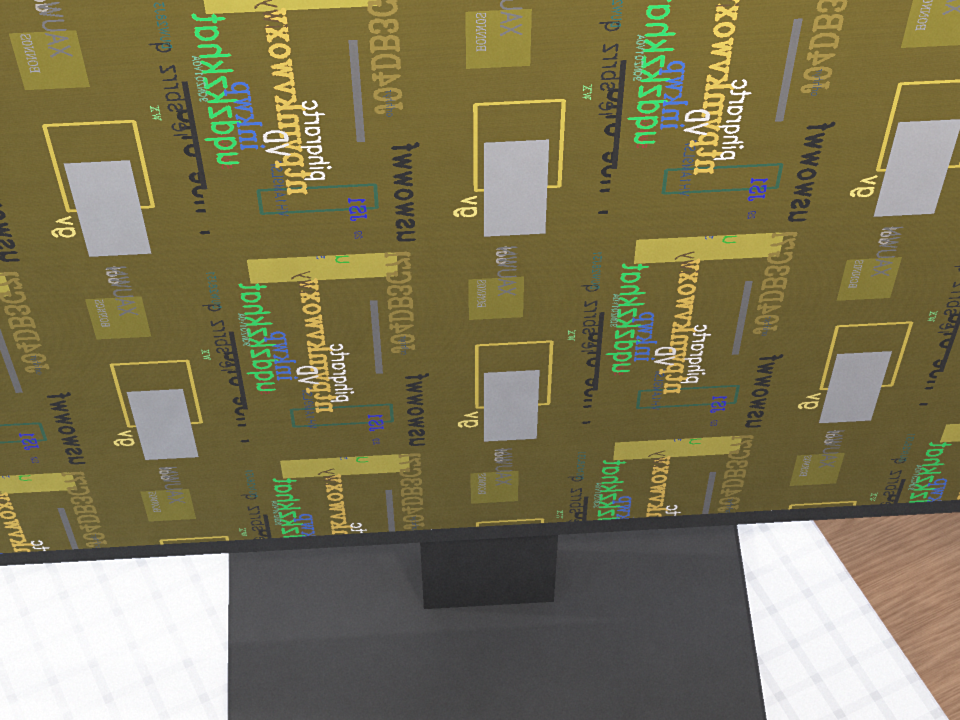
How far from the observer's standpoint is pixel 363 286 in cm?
62.7

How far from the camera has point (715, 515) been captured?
0.766 m

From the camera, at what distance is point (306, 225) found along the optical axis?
1.965 ft

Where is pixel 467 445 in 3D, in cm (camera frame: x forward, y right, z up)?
(71.1, -0.4, -3.1)

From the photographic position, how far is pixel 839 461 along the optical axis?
737mm

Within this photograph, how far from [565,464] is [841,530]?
2.898ft

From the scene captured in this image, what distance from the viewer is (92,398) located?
2.198 feet

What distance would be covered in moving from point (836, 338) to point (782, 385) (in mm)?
31

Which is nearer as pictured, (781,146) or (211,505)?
(781,146)

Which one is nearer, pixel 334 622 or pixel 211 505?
pixel 211 505

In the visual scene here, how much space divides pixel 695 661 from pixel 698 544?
55 millimetres

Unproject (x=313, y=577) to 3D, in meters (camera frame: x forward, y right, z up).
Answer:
(0.846, -0.071, -0.093)

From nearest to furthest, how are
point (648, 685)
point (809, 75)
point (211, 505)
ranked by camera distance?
point (809, 75), point (211, 505), point (648, 685)

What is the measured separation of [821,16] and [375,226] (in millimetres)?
149

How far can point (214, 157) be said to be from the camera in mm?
570

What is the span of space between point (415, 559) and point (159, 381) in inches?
8.57

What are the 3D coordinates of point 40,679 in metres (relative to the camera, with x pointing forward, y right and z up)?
(0.831, -0.184, -0.134)

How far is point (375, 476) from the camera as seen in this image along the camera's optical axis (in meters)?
0.725

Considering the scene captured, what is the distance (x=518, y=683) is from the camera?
2.687 feet

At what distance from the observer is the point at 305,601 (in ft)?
2.756

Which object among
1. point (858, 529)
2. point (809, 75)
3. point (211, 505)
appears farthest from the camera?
point (858, 529)

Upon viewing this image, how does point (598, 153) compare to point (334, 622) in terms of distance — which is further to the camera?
point (334, 622)

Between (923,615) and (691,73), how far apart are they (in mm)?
1049
